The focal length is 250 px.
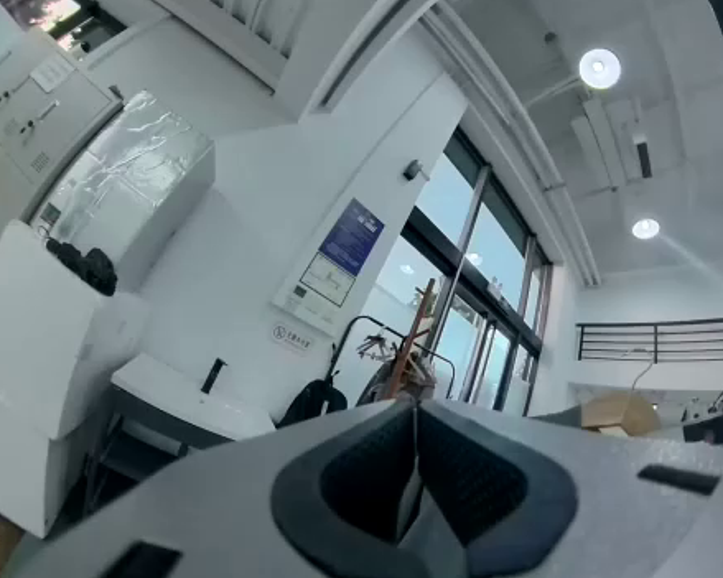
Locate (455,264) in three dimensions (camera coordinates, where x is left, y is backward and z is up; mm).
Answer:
(-1012, -2548, 270)

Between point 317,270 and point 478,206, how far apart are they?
253.0 cm

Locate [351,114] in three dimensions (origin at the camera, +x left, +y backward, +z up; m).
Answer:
(0.126, -1.702, 1.344)

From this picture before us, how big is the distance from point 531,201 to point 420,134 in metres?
2.736

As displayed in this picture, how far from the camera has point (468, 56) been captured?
7.073 ft

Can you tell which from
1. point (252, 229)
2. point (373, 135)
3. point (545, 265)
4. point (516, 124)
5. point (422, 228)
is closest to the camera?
point (252, 229)

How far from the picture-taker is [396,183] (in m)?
1.860

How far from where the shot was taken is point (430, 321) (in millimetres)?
2442

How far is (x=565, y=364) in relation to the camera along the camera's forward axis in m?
3.877

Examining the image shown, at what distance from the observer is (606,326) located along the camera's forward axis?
387.2 cm

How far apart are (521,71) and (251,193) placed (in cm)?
413.9

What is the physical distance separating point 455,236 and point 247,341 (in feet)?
7.960

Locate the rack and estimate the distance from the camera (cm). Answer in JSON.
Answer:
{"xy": [419, 315], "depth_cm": 111.9}

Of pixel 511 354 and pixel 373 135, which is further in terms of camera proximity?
pixel 511 354

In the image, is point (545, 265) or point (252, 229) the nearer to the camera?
point (252, 229)

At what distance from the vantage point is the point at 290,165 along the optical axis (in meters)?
1.467

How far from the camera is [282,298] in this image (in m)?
1.392

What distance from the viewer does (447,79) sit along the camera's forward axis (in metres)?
2.398
